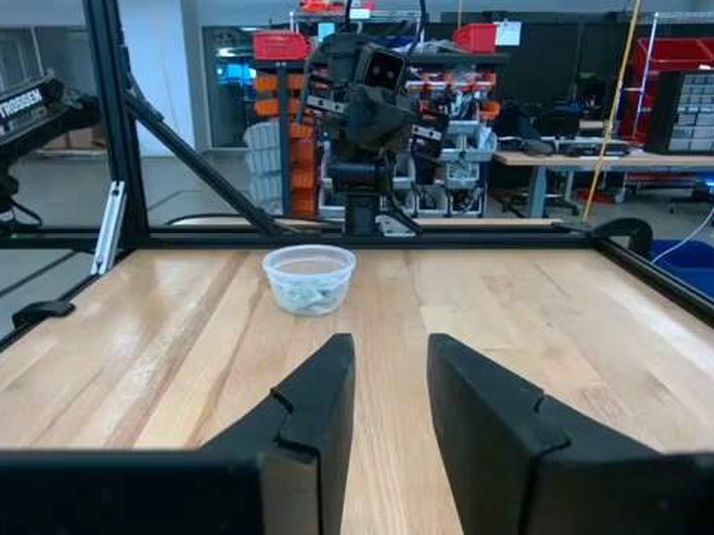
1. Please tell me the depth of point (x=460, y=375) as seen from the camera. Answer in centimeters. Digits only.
8.4
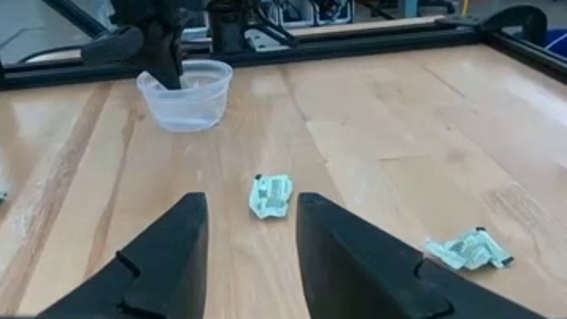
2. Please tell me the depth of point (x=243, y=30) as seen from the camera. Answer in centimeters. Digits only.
72.8
